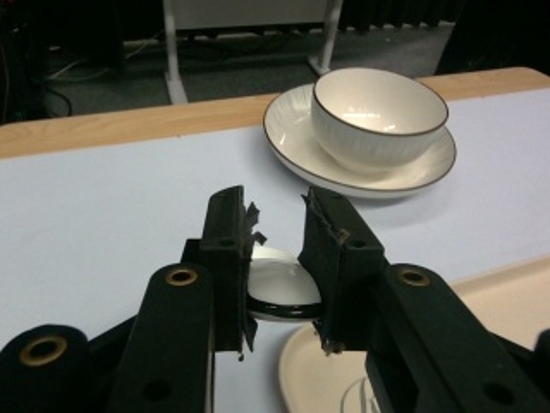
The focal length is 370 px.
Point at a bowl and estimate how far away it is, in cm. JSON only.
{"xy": [378, 112], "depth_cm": 36.6}
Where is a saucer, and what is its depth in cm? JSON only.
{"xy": [299, 152], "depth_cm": 36.4}
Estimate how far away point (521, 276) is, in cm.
27.5
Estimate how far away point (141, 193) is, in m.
0.329
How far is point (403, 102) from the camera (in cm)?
35.3
